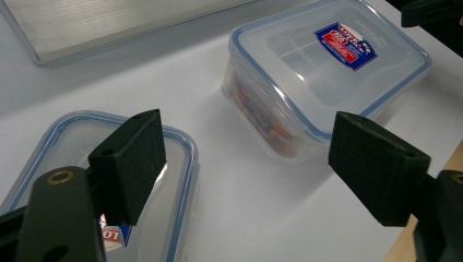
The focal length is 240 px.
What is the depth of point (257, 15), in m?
0.329
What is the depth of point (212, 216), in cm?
18.6
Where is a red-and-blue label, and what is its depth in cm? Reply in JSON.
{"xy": [343, 42], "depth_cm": 21.9}
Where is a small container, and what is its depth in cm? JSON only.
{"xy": [323, 59], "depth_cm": 20.0}
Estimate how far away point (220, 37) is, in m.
0.290
